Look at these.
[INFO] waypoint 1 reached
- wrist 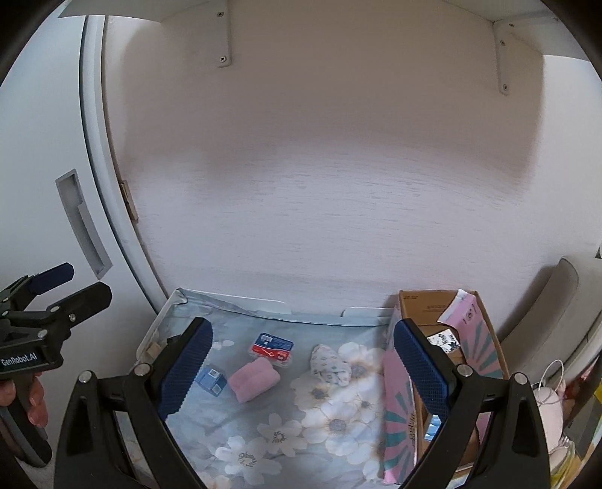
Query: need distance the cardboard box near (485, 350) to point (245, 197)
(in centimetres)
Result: About 47cm
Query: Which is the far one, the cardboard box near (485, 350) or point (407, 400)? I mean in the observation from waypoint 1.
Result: The cardboard box near (485, 350)
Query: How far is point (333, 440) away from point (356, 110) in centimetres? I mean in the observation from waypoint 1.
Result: About 44cm
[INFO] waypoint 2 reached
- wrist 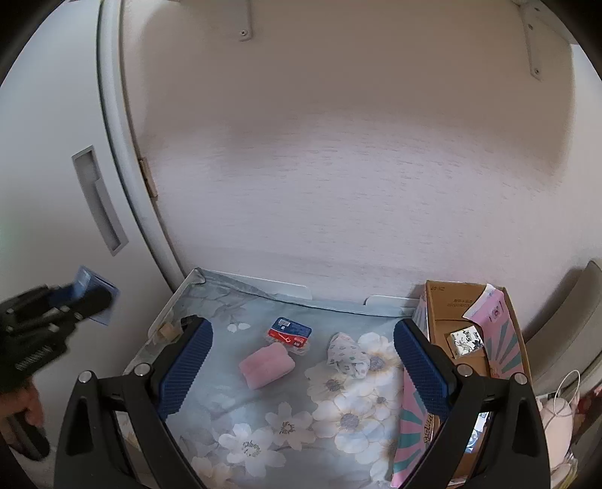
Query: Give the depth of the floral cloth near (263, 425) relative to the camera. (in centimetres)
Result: About 26cm
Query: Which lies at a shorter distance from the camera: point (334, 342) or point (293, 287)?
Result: Point (334, 342)
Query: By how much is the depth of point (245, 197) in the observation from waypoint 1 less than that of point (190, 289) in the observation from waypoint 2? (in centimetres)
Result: 15cm
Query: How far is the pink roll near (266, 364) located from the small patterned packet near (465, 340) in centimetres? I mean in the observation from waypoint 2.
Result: About 35cm
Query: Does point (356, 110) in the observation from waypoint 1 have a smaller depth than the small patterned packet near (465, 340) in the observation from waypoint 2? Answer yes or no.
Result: Yes
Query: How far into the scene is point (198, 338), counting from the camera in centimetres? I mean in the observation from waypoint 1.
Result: About 9cm
